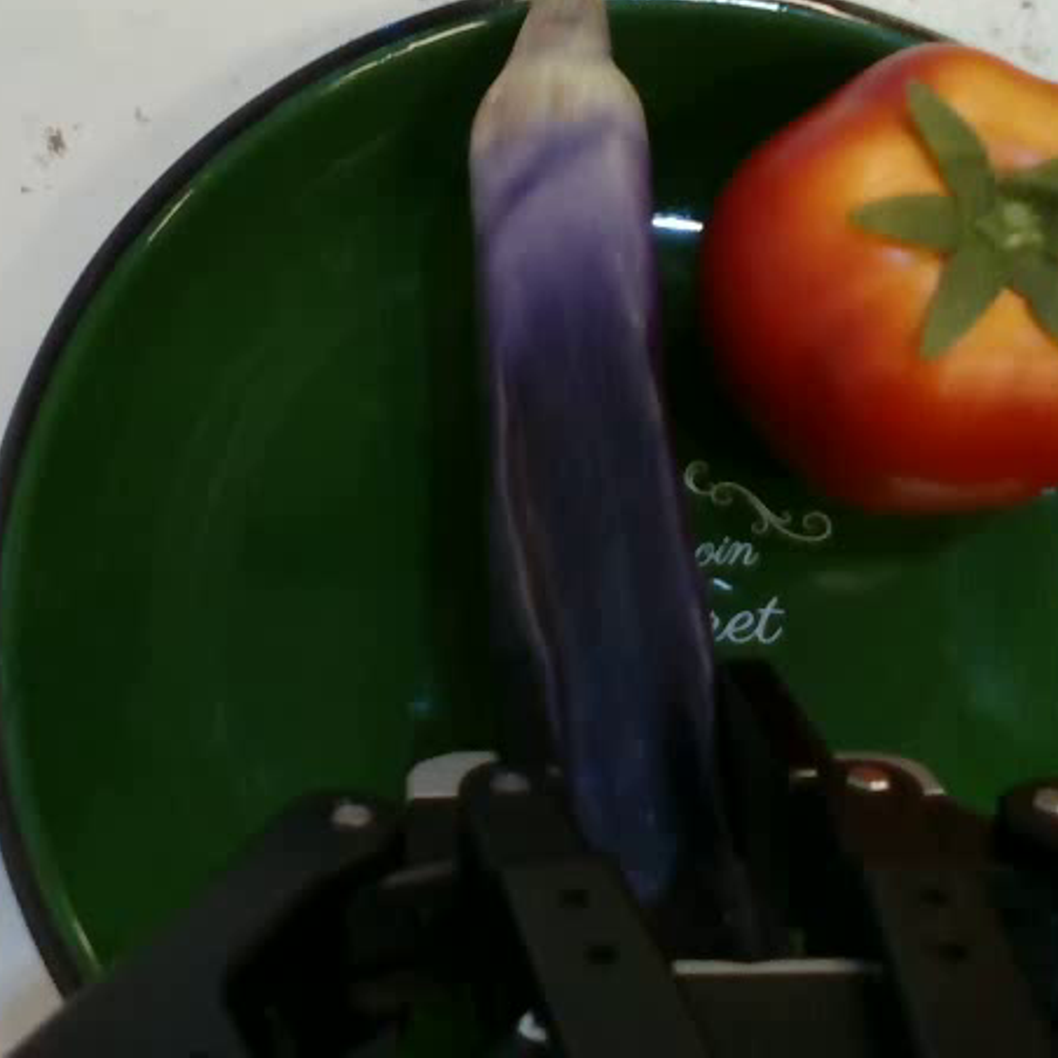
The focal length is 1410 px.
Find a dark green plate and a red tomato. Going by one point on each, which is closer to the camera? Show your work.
Dark green plate: at (228, 576), depth ≈ 25.4 cm
Red tomato: at (815, 303), depth ≈ 21.3 cm
Compare the depths: 21.3 < 25.4
Answer: red tomato
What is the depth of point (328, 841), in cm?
13.0
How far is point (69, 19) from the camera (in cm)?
29.1
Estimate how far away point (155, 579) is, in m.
0.25
